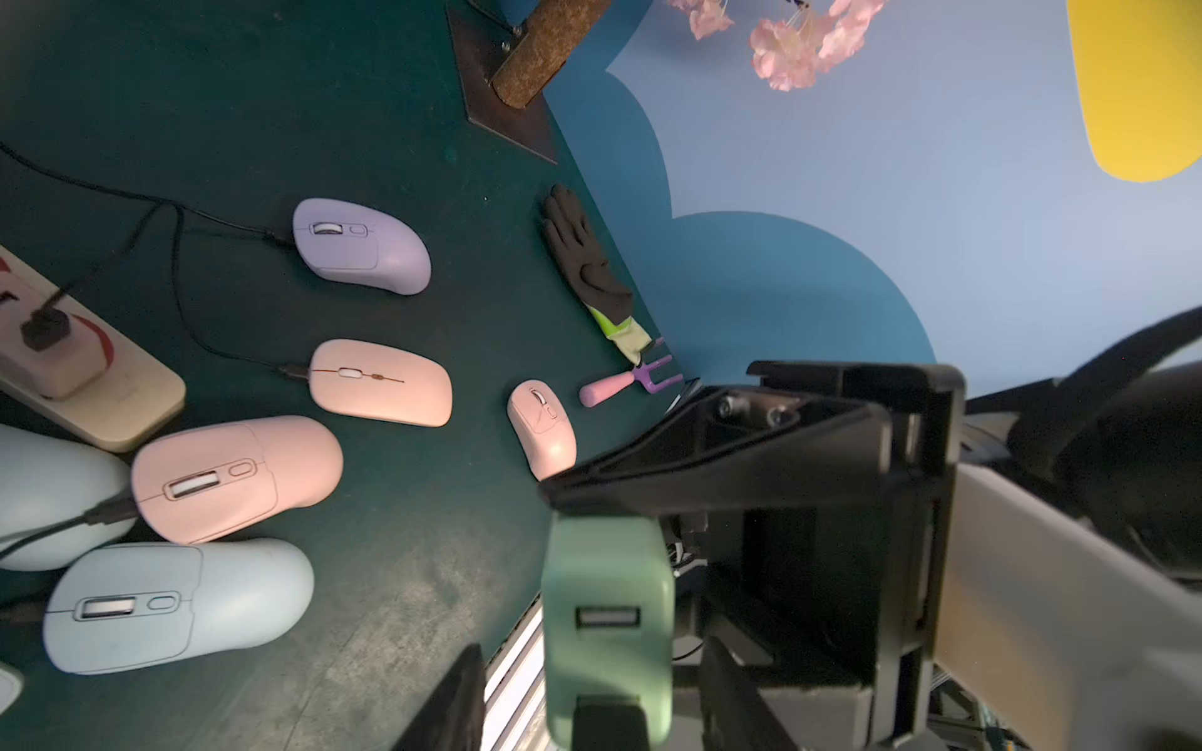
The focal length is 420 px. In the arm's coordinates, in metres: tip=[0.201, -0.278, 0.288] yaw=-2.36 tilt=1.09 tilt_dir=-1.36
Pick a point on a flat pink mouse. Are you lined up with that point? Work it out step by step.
Flat pink mouse: pixel (384, 383)
Going straight down, the gripper lands at: (593, 645)
Gap right in the picture ~ 0.023 m (as if seen from straight overhead; perspective puts the point's pixel left of the landing spot)
Gap up in the picture ~ 0.147 m
Picture right, in the arm's axes = (cos(yaw), sin(yaw)) = (cos(-2.36), sin(-2.36)) = (-0.710, -0.704)
Picture up, in the arm's axes = (-sin(yaw), cos(yaw)) = (0.704, -0.710)
Move = gap right * picture right + gap up * picture up = 0.023 * (-0.710, -0.704) + 0.147 * (0.704, -0.710) = (0.087, -0.121) m
Target = tip + move = (0.201, -0.278) + (0.087, -0.121) = (0.288, -0.399) m
Distance to move = sqrt(0.087**2 + (-0.121)**2) = 0.149 m
Lined up (within 0.02 m)? 0.149 >= 0.02, so no
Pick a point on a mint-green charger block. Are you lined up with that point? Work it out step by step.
Mint-green charger block: pixel (608, 586)
Going straight down, the gripper lands at: (593, 645)
Gap right in the picture ~ -0.010 m (as if seen from straight overhead; perspective puts the point's pixel right of the landing spot)
Gap up in the picture ~ 0.011 m
Picture right, in the arm's axes = (cos(yaw), sin(yaw)) = (cos(-2.36), sin(-2.36)) = (-0.710, -0.704)
Picture up, in the arm's axes = (-sin(yaw), cos(yaw)) = (0.704, -0.710)
Move = gap right * picture right + gap up * picture up = -0.010 * (-0.710, -0.704) + 0.011 * (0.704, -0.710) = (0.015, -0.001) m
Target = tip + move = (0.201, -0.278) + (0.015, -0.001) = (0.216, -0.279) m
Distance to move = sqrt(0.015**2 + (-0.001)**2) = 0.015 m
Lined up (within 0.02 m)? 0.015 < 0.02, so yes
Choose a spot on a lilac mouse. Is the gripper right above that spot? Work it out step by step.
Lilac mouse: pixel (364, 248)
Going straight down, the gripper lands at: (593, 645)
Gap right in the picture ~ -0.012 m
Gap up in the picture ~ 0.242 m
Picture right, in the arm's axes = (cos(yaw), sin(yaw)) = (cos(-2.36), sin(-2.36)) = (-0.710, -0.704)
Picture up, in the arm's axes = (-sin(yaw), cos(yaw)) = (0.704, -0.710)
Move = gap right * picture right + gap up * picture up = -0.012 * (-0.710, -0.704) + 0.242 * (0.704, -0.710) = (0.179, -0.163) m
Target = tip + move = (0.201, -0.278) + (0.179, -0.163) = (0.380, -0.441) m
Distance to move = sqrt(0.179**2 + (-0.163)**2) = 0.242 m
Lined up (within 0.02 m)? 0.242 >= 0.02, so no
